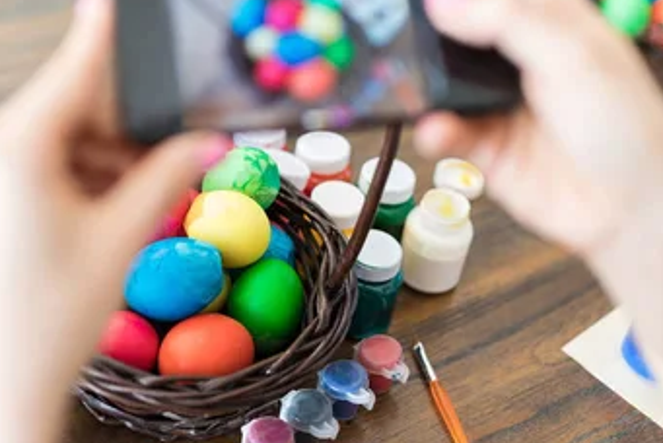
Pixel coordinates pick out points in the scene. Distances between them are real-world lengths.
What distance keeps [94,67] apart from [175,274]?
0.77 ft

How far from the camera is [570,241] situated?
0.61 meters

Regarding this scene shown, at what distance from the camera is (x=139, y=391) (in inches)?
25.2

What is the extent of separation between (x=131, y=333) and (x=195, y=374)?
0.18 ft

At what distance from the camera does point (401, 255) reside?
810 millimetres

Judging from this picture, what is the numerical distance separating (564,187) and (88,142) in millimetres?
293

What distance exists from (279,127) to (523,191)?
176mm

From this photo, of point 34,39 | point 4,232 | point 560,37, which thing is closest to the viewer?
point 4,232

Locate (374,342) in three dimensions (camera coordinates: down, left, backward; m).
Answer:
(0.10, -0.03, -0.77)

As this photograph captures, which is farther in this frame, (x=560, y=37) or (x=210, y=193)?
(x=210, y=193)

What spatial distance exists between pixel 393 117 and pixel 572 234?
0.13 metres

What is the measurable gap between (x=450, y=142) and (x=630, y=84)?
114 millimetres

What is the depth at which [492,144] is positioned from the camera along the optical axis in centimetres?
65

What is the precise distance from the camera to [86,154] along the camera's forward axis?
0.53m

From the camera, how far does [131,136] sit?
540 millimetres

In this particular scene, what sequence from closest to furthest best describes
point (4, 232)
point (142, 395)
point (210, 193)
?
point (4, 232), point (142, 395), point (210, 193)

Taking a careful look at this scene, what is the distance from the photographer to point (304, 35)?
1.94ft

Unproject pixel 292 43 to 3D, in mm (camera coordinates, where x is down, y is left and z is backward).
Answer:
(-105, 23, -586)

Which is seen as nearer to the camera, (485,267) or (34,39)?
(485,267)

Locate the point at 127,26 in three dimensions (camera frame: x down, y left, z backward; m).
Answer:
(-0.11, 0.12, -0.56)

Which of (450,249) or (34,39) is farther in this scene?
(34,39)

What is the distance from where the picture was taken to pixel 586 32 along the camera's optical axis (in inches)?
21.8

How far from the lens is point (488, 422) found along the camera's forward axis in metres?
0.76
